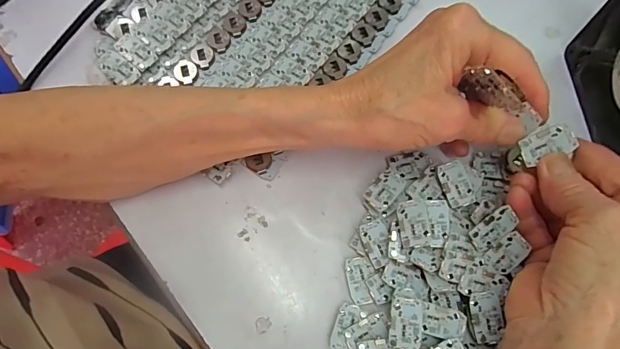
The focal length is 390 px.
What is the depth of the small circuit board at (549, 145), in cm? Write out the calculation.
Edges: (513, 159), (577, 140)
True size ≈ 3.9 cm
Apparent size = sqrt((577 - 513)^2 + (159 - 140)^2) = 67 px
Depth = focal length * true size / apparent size = 390 * 3.9 / 67 = 22.7 cm
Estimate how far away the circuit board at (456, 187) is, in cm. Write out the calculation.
Edges: (452, 159), (469, 205)
True size ≈ 3.1 cm
Apparent size = sqrt((469 - 452)^2 + (205 - 159)^2) = 49 px
Depth = focal length * true size / apparent size = 390 * 3.1 / 49 = 24.7 cm
